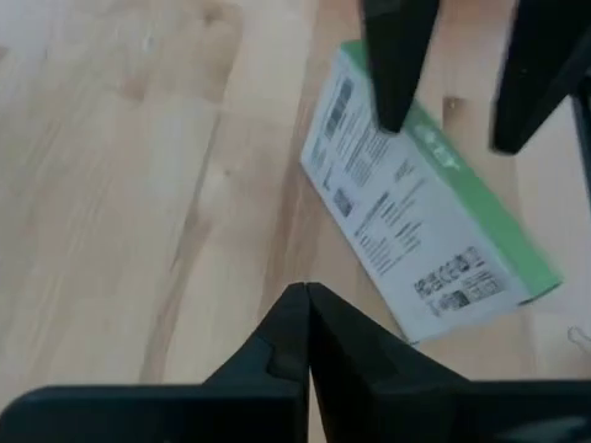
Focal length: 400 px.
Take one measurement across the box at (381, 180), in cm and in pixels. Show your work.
Real size ≈ 11.5 cm
Endpoints: (319, 103), (490, 315)
Apparent size = √((490 - 319)² + (315 - 103)²) = 272 px
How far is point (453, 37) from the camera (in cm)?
28.8
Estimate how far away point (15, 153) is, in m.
0.220
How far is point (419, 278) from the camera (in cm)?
16.8
